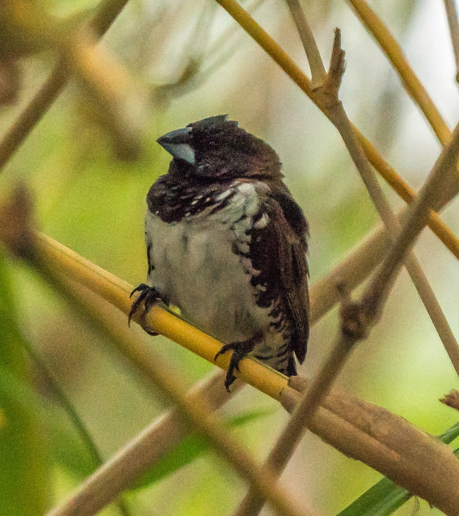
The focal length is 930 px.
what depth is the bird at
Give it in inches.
around 11.1 inches

